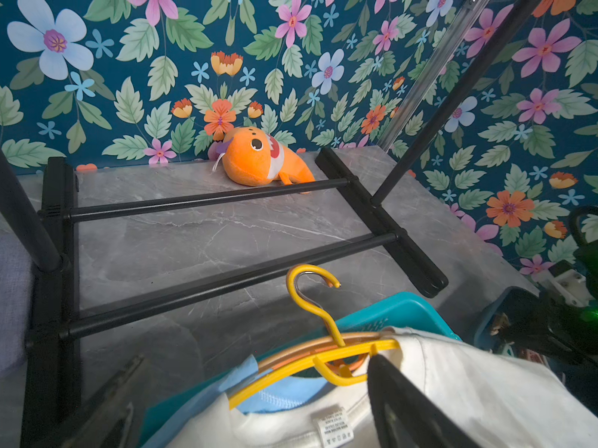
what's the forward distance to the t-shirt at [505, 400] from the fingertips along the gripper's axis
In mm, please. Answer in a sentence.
The forward offset of the t-shirt at [505, 400] from the gripper's fingertips along the gripper's axis is 67mm.
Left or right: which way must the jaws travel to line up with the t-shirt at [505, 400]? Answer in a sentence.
The t-shirt at [505, 400] is positioned to the gripper's right.
